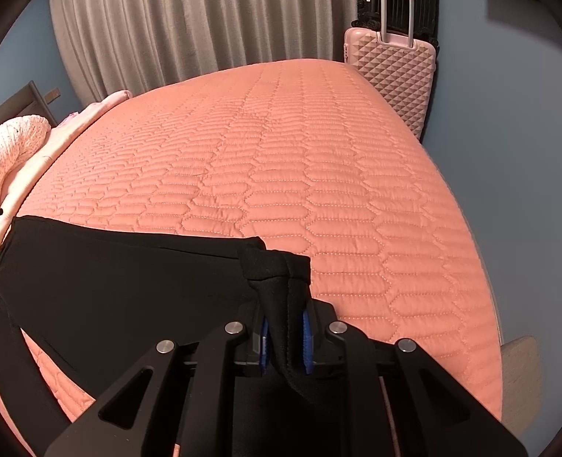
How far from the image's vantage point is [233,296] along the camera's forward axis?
0.499 feet

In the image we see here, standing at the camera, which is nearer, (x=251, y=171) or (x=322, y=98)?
(x=251, y=171)

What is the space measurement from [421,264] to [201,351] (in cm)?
17.5

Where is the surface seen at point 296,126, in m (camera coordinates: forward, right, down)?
(0.318, 0.023, -0.154)

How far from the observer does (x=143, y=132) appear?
0.406 metres

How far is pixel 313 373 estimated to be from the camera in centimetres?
6.9

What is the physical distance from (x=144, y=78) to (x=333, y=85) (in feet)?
4.485

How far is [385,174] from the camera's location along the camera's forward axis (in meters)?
0.238

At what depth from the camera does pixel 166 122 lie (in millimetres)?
415

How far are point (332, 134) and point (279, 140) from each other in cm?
7.6

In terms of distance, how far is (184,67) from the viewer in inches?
39.15

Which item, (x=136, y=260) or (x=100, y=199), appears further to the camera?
(x=100, y=199)

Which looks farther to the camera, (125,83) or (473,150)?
(125,83)

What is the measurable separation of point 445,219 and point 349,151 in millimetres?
144

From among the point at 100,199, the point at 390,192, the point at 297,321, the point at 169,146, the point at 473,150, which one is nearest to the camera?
the point at 297,321

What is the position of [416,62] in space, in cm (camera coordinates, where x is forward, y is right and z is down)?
(64.3, 57.1, -70.4)

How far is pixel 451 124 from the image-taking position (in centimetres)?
68.2

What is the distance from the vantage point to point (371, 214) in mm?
201

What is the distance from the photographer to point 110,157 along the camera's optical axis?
1.177ft

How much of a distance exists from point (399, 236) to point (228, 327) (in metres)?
0.165

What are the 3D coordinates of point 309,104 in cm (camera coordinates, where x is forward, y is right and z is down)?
(37.1, 5.1, -22.6)

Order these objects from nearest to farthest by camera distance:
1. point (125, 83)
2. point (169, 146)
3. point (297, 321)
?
point (297, 321), point (169, 146), point (125, 83)

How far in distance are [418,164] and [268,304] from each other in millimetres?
261
